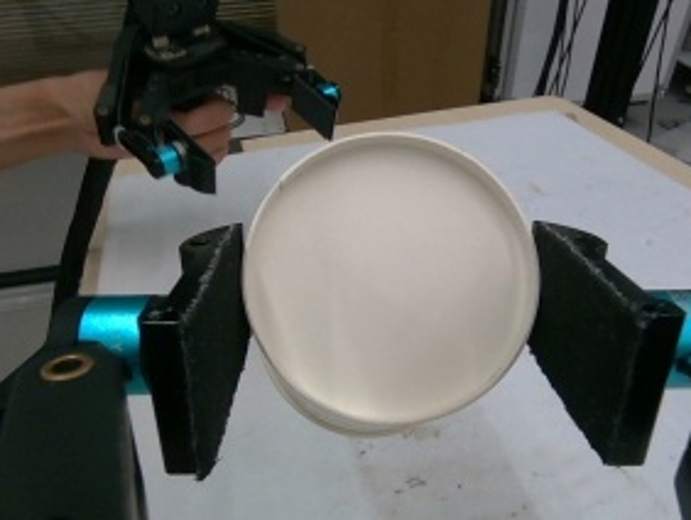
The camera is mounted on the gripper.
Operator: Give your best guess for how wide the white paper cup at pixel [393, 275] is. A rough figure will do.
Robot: approximately 55 mm
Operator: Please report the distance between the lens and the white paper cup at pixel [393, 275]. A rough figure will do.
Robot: approximately 101 mm
